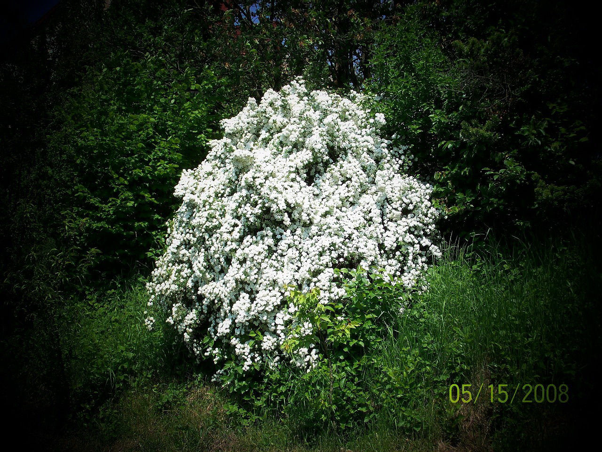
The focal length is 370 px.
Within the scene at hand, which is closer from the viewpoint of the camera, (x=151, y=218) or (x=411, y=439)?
(x=411, y=439)

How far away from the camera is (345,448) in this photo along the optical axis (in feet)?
10.4

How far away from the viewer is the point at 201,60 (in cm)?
830

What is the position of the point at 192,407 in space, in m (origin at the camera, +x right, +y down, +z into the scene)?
(-1.20, 2.00, 4.04)

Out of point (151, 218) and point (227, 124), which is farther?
point (151, 218)

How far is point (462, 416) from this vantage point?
2963mm

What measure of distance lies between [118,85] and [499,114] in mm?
6132

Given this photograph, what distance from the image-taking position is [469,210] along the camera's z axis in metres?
4.39

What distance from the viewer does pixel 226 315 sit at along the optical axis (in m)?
4.09

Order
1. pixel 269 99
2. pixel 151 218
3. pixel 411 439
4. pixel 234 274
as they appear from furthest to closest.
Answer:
1. pixel 151 218
2. pixel 269 99
3. pixel 234 274
4. pixel 411 439

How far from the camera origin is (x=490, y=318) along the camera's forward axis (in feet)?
11.0

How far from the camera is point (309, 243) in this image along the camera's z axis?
4062 millimetres

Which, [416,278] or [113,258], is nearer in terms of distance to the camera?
[416,278]

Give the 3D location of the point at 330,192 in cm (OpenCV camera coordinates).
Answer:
(36, -41, 449)

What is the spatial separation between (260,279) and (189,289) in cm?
110

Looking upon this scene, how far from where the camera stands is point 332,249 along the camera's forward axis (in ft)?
13.5

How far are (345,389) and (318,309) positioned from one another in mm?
754

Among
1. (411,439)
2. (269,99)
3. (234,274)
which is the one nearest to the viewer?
(411,439)

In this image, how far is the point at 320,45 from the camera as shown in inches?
305

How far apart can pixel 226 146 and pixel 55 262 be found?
2450mm

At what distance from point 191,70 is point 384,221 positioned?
17.3 feet

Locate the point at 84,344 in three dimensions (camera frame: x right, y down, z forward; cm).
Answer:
(-269, 147, 455)

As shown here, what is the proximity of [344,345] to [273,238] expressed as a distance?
1441 millimetres
